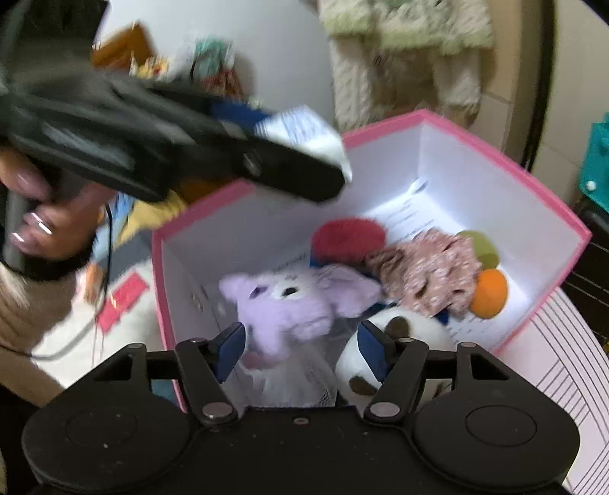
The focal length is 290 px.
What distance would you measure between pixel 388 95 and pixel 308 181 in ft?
4.356

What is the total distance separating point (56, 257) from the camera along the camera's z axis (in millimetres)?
118

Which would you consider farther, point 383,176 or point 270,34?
point 270,34

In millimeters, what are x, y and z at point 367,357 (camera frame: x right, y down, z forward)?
(30, 42, 120)

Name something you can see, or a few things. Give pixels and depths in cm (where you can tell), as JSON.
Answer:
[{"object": "green ball", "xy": [482, 248], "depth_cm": 22.0}, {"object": "red pompom", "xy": [348, 240], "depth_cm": 23.1}, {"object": "orange ball", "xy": [491, 293], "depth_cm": 20.0}, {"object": "purple plush", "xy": [282, 305], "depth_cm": 14.4}, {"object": "floral cloth", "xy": [426, 274], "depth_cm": 17.7}, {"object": "white-and-brown plush", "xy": [400, 335]}]

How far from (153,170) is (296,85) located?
135.1cm

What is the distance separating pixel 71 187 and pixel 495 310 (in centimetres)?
30.7

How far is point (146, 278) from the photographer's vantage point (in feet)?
2.100

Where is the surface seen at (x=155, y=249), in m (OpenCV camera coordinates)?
(-0.107, -0.010, 0.191)

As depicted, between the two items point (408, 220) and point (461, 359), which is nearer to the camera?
point (461, 359)

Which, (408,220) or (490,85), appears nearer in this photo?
(408,220)

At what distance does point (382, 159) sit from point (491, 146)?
37.44 inches

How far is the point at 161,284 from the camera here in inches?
6.78

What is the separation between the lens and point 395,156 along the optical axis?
27.1 centimetres

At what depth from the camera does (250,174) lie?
8.8cm

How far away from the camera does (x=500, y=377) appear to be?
0.066 meters

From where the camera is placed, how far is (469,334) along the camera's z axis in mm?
210

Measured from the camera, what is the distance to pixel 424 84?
3.022 feet
